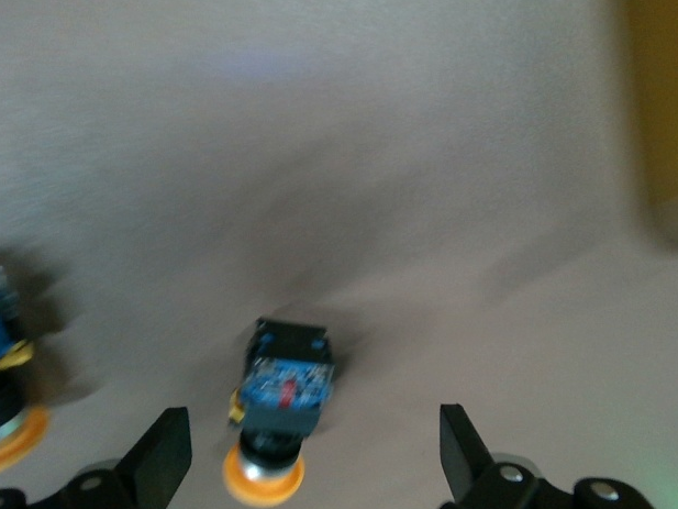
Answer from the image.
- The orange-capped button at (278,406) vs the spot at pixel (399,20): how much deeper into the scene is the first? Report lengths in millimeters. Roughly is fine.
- 33 mm, approximately.
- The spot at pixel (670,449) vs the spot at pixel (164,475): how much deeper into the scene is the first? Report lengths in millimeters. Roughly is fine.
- 146 mm, approximately.
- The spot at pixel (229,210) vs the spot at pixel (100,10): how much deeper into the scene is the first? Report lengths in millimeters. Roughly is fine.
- 34 mm, approximately.
